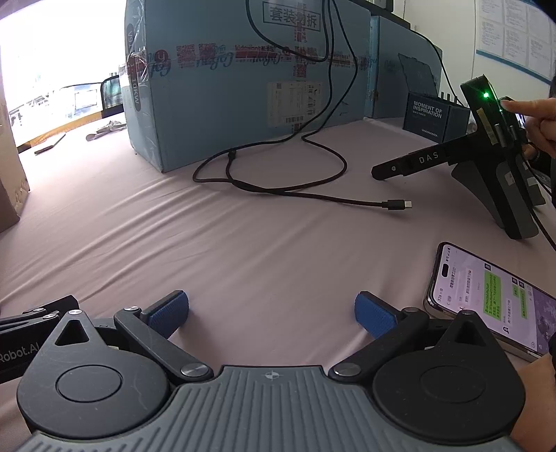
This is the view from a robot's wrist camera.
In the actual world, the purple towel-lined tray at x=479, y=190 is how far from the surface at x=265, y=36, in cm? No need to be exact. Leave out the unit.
Not in view
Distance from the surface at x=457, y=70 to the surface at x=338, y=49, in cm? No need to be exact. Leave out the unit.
192
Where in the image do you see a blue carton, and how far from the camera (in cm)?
x=243, y=87, 32 cm
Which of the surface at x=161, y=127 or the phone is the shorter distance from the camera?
phone
